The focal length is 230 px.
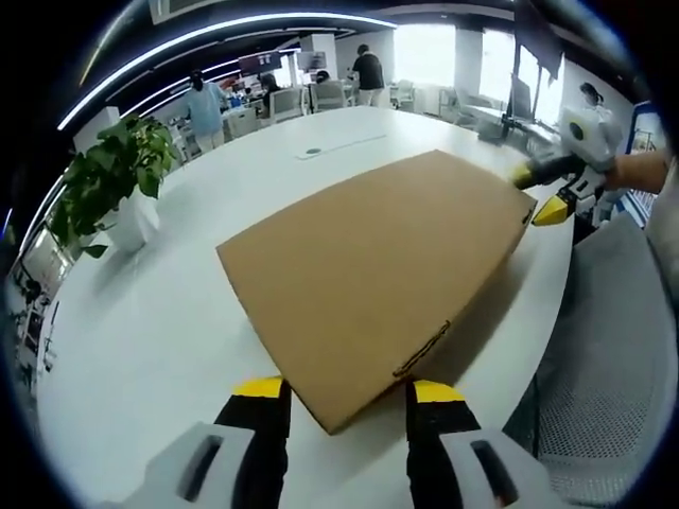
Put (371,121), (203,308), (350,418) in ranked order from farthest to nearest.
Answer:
1. (371,121)
2. (203,308)
3. (350,418)

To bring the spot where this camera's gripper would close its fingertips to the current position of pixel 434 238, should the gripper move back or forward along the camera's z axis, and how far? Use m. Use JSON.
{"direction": "forward", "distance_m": 0.021}

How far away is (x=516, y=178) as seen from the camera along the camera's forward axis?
0.198m

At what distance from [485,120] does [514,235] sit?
228.5cm

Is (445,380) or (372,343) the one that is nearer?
(372,343)

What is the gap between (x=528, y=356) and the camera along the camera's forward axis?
0.168 metres

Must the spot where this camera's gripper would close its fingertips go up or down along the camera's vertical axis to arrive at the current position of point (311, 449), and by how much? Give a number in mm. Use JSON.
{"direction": "down", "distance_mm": 90}

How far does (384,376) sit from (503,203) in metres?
0.208

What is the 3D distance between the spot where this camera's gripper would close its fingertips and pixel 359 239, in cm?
7.9

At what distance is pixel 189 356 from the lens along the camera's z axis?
193mm

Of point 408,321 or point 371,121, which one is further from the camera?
point 371,121

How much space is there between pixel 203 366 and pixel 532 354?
35.0 cm

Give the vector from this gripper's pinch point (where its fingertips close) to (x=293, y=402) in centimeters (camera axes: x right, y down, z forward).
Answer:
(-4.6, 5.8, 4.3)

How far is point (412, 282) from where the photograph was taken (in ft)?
0.405

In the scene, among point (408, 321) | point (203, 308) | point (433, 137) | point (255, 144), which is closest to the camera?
point (408, 321)

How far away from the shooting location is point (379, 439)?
14.4cm

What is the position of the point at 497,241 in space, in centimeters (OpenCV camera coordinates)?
(12.1, -2.9, 15.3)

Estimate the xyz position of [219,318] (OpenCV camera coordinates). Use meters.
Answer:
(-0.151, 0.048, 0.223)

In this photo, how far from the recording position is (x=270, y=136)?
68.9 cm

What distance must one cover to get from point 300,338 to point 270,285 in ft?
0.130

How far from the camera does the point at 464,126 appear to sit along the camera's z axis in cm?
188.7

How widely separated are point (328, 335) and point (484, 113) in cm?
241.7

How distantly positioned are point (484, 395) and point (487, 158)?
0.612 meters

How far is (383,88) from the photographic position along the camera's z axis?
267.6 centimetres

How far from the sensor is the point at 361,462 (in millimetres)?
132

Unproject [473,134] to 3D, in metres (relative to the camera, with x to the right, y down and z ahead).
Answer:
(0.491, -0.567, 0.653)

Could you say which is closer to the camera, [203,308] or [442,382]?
[442,382]
